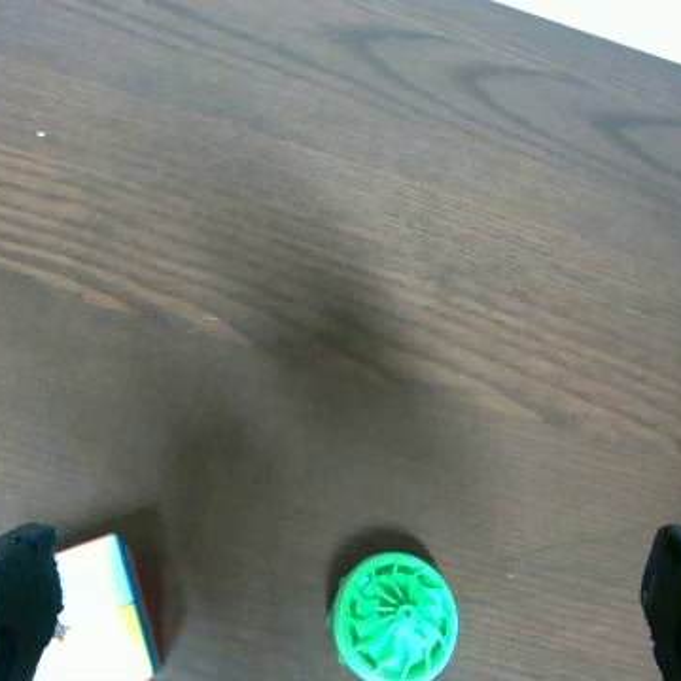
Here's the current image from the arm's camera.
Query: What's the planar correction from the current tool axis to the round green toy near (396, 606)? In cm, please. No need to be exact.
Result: In the end effector's frame, pointing the fingers straight at the round green toy near (396, 606) calls for a shift of 2 cm to the right and 14 cm down.
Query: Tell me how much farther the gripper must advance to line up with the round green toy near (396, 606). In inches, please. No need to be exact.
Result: The round green toy near (396, 606) is 4 in ahead.
